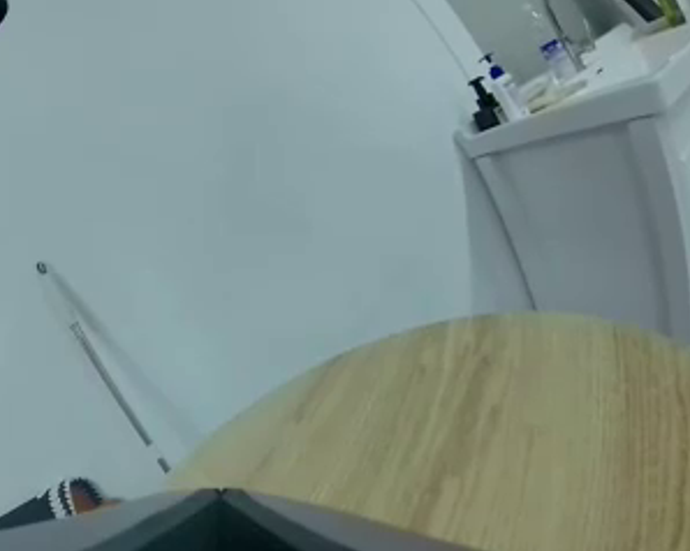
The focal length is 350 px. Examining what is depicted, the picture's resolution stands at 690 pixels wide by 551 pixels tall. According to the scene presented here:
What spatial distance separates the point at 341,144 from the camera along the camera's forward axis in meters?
0.804

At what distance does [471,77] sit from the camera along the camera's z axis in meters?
0.890

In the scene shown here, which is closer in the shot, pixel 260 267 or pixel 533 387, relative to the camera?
pixel 533 387

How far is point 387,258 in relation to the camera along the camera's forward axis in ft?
2.835

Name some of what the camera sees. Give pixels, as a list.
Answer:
- counter (603,89)

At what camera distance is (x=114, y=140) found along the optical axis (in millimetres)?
646

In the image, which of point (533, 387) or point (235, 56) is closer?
point (533, 387)

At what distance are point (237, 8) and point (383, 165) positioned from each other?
19.52 inches

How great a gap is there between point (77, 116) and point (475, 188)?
96.6 cm

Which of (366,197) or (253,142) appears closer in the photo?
(253,142)

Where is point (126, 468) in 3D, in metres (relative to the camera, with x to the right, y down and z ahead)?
(-0.562, 0.522, 0.718)

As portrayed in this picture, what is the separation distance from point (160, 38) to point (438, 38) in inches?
26.29

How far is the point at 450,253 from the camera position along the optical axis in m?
0.914

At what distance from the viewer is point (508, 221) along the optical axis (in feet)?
3.017

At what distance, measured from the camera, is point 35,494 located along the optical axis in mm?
633

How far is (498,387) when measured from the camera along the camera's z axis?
0.864 ft

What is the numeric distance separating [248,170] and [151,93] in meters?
0.282

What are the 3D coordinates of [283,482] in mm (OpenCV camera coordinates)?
(-46, 185, 279)
